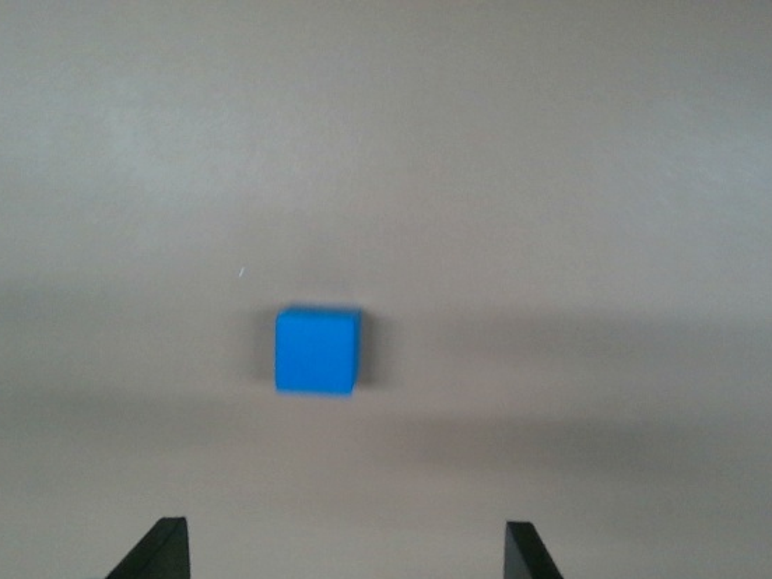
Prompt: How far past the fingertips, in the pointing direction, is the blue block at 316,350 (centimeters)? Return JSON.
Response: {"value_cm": 17.5}

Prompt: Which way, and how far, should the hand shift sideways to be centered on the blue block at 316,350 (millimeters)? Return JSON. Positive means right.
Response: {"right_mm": -31}

